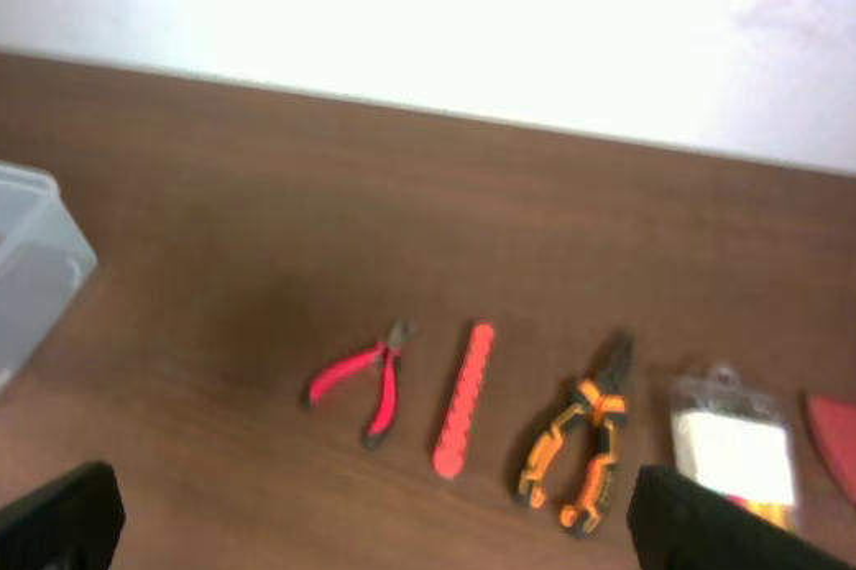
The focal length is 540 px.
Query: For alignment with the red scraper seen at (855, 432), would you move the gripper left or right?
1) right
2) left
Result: 1) right
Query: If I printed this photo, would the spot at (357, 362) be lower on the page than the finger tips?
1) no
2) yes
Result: 1) no
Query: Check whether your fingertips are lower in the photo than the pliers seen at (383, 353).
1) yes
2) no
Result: 1) yes
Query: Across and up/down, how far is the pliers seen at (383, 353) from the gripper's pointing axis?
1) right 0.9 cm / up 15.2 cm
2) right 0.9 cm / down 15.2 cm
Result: 2) right 0.9 cm / down 15.2 cm
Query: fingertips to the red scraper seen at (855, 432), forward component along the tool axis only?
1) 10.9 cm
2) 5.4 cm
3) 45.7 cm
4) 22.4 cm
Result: 4) 22.4 cm
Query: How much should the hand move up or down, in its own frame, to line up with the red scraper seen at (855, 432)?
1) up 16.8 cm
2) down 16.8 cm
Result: 2) down 16.8 cm
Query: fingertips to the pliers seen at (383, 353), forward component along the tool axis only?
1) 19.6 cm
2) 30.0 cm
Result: 2) 30.0 cm
